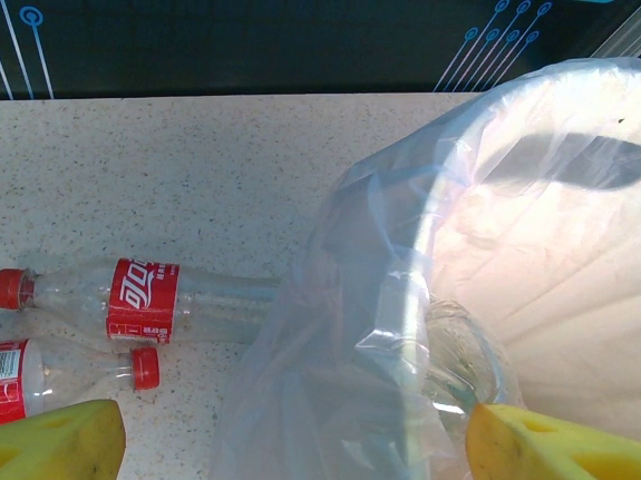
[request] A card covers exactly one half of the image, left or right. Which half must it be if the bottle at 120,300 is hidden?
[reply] Left.
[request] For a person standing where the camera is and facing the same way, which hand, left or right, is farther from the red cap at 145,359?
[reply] Right.
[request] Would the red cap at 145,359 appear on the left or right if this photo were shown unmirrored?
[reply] Left.
